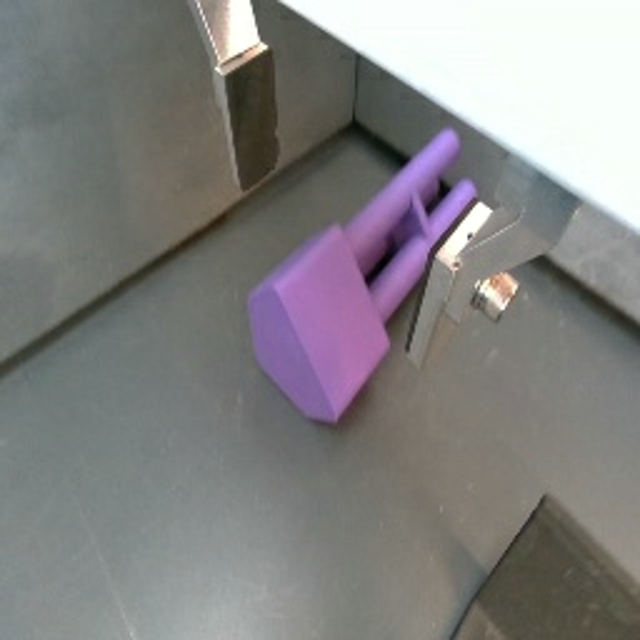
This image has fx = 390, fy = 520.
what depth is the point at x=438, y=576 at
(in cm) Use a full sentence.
From the lens, the point at x=438, y=576 is about 15.7 cm away.
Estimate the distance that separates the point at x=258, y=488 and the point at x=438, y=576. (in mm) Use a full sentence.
The segment joining the point at x=258, y=488 and the point at x=438, y=576 has a length of 80 mm.
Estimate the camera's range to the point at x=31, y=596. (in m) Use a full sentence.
The camera sees the point at x=31, y=596 at a depth of 0.153 m.
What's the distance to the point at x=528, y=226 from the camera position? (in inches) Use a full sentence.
From the lens, the point at x=528, y=226 is about 3.6 in away.
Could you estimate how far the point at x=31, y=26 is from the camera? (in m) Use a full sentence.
Measured from the camera, the point at x=31, y=26 is 0.197 m away.
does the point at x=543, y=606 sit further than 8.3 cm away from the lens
yep
